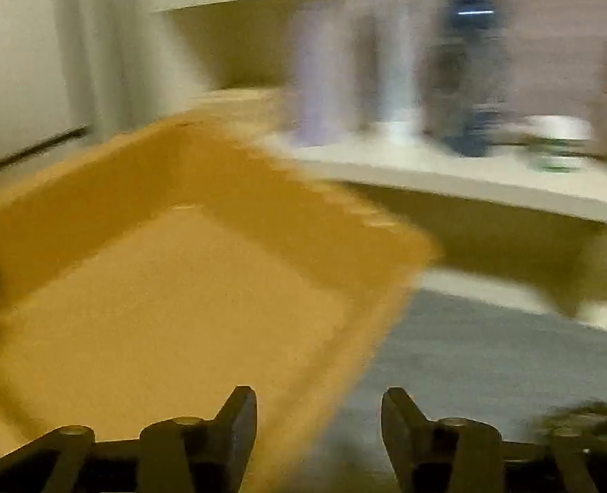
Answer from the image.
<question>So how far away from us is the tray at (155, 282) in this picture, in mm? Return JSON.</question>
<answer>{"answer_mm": 319}</answer>
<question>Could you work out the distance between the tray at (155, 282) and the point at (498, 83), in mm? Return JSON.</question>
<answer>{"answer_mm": 272}</answer>
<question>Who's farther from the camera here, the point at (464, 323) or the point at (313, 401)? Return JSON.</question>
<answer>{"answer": "point at (464, 323)"}</answer>
